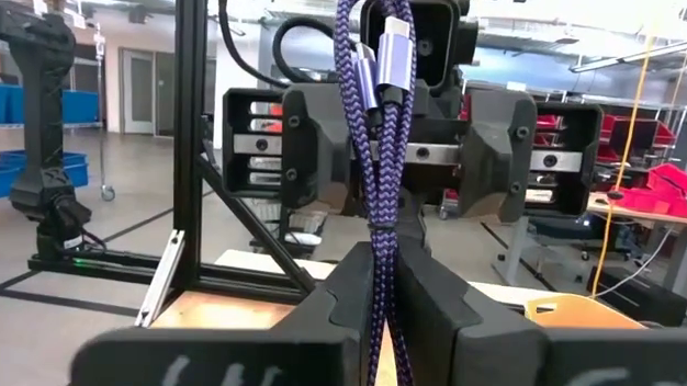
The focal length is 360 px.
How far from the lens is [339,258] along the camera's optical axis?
2739 millimetres

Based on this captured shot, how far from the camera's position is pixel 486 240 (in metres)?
3.622

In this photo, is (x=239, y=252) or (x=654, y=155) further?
(x=654, y=155)

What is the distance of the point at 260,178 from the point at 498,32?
5.033 metres

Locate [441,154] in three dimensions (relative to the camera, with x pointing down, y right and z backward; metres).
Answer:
(-0.019, 0.047, -0.169)

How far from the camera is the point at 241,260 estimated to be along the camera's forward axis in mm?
702

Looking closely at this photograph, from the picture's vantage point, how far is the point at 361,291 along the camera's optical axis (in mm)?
71

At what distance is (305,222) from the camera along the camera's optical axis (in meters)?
2.850

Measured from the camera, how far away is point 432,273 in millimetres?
80

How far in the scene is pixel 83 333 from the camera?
166.3cm

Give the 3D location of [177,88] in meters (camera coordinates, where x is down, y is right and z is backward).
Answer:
(-0.157, -0.249, -0.528)

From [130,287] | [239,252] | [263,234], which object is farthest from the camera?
[130,287]

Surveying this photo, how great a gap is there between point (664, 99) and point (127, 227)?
6253 mm

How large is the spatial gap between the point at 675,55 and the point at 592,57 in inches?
35.30

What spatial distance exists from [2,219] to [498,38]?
5474 millimetres

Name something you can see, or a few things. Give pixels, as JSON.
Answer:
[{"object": "purple cable", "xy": [375, 116]}]

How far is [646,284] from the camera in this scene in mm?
2376

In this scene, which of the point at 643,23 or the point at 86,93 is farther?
the point at 643,23
